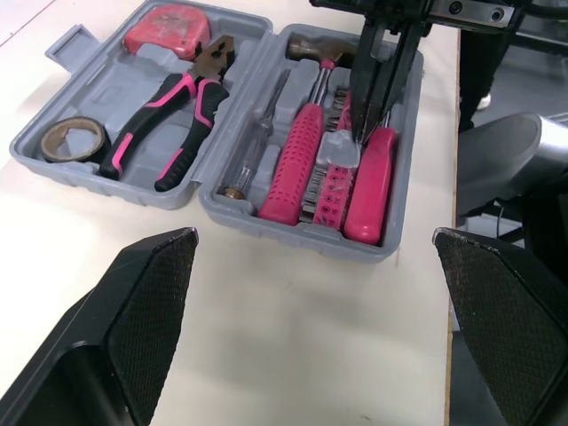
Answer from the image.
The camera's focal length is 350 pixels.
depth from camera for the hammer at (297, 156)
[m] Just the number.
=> 0.228
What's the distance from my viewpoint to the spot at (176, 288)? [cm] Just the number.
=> 8.5
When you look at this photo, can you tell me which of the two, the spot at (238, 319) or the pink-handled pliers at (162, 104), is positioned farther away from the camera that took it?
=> pink-handled pliers at (162, 104)
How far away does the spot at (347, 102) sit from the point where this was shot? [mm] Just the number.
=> 259
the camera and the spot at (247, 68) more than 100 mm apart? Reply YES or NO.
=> YES.
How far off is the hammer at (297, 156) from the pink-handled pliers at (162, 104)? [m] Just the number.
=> 0.105
